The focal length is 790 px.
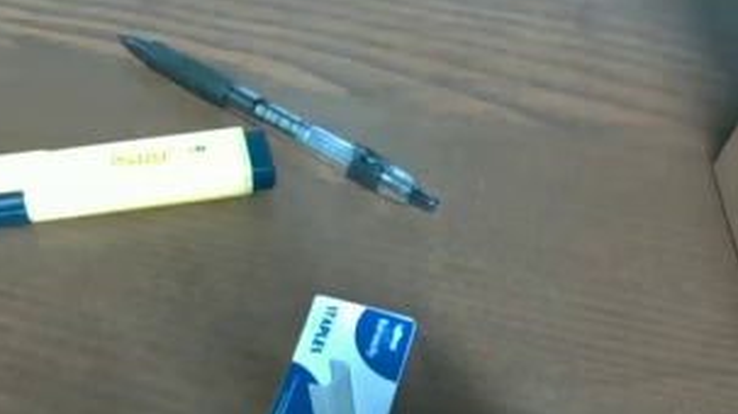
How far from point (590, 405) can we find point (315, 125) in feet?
0.433

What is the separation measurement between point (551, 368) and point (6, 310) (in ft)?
0.551

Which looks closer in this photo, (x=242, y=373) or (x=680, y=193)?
(x=242, y=373)

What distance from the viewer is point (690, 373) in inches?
9.84

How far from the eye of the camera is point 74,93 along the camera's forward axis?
297 millimetres

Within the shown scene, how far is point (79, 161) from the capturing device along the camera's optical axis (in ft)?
0.836

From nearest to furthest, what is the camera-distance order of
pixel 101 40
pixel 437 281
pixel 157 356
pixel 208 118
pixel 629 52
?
1. pixel 157 356
2. pixel 437 281
3. pixel 208 118
4. pixel 101 40
5. pixel 629 52

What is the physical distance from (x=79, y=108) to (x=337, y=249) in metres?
0.115

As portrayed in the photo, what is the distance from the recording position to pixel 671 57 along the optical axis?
34.8 centimetres

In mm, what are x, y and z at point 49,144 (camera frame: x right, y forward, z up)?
(-117, 278, 23)

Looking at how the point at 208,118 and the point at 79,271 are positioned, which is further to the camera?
the point at 208,118

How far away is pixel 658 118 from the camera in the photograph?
322mm

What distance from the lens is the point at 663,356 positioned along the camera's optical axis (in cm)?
25.2

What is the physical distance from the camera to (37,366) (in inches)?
8.81

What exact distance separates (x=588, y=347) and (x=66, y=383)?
158 millimetres

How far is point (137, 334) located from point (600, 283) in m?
0.149

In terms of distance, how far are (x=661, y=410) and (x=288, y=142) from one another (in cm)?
15.0

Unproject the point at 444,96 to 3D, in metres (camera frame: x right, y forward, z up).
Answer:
(0.029, 0.317, 0.044)

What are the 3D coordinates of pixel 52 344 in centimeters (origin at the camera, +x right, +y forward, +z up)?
(-9.6, 22.9, -4.1)

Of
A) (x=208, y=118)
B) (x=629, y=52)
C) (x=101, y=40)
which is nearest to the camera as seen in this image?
(x=208, y=118)

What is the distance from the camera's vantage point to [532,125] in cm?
31.1

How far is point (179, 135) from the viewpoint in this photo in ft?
0.948
